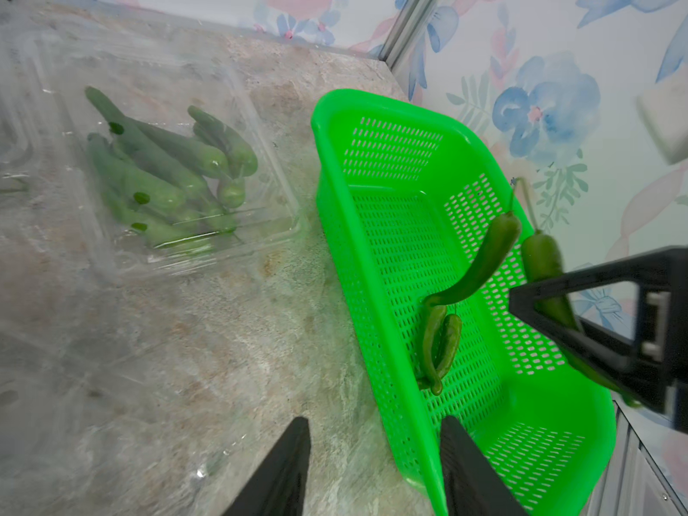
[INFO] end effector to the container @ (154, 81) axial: 26.1 cm
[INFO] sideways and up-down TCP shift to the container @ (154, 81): 21.4 cm left and 10.9 cm up
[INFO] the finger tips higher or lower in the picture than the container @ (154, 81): lower
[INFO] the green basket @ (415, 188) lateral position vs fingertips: 5.8 cm right
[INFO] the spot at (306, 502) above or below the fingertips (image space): below
